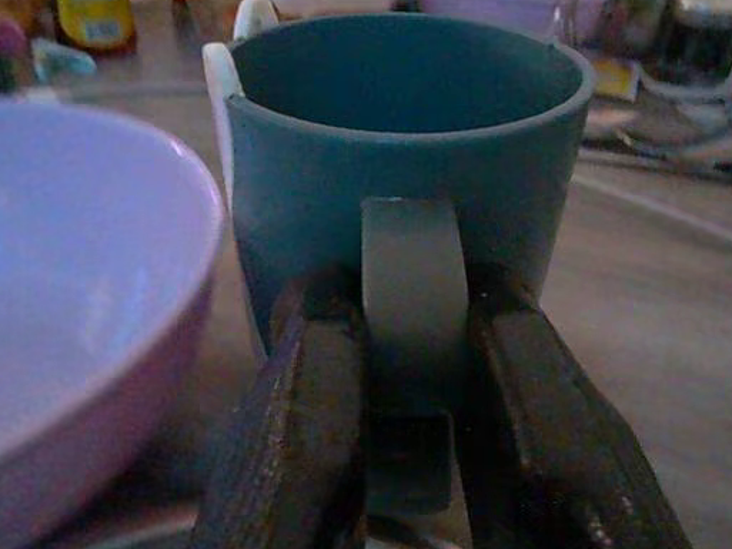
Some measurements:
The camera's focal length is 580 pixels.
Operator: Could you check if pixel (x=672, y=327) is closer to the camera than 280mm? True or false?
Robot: True.
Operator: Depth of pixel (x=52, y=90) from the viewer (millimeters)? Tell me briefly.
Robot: Looking through the camera, pixel (x=52, y=90) is about 366mm away.
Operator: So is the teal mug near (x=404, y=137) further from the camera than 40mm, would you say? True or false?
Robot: True.
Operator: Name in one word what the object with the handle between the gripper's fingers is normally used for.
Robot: Drinking
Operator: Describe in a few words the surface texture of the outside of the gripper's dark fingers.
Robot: Ridged, with fine lines
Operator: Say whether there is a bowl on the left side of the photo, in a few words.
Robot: Yes, there is.
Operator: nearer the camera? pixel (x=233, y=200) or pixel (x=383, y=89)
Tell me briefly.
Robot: Of pixel (x=233, y=200) and pixel (x=383, y=89), the lower depth value goes to pixel (x=233, y=200).
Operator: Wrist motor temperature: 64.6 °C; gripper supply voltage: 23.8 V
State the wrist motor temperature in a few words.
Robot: 64.6 °C
